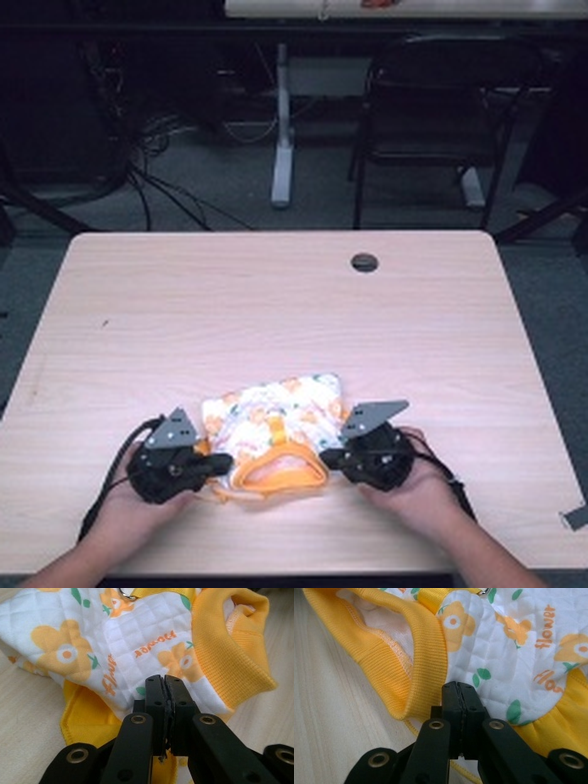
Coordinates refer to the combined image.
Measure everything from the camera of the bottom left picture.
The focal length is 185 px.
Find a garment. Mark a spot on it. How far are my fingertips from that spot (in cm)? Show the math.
Where the fingertips would meet: pixel (162, 694), depth ≈ 11.4 cm
Garment: pixel (137, 634), depth ≈ 11.1 cm
Ahead = object depth - fingertip depth = 11.1 - 11.4 = -0.3 cm
Right of the fingertips ≈ -1.6 cm
Down from the fingertips ≈ -3.6 cm
Straight-line distance = √(ahead² + right² + down²) = √((-0.3)² + (-1.6)² + (-3.6)²) = 4.0 cm
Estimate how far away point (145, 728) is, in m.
0.064
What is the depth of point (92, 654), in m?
0.087
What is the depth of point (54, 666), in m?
0.077
